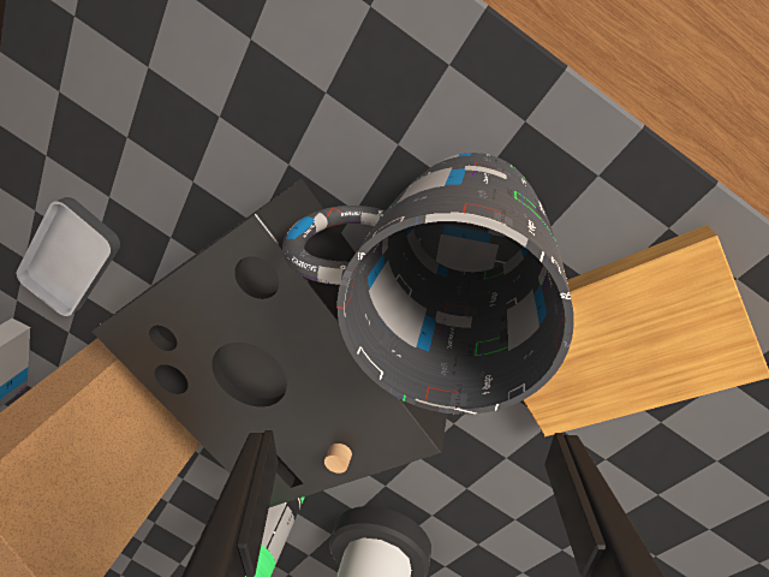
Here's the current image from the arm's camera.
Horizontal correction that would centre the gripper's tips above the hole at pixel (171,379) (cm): 20.1 cm
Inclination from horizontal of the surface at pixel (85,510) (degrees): 90°
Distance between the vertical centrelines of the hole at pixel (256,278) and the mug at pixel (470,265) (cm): 10.8 cm
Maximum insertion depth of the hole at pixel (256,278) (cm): 0.6 cm
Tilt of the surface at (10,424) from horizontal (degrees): 90°
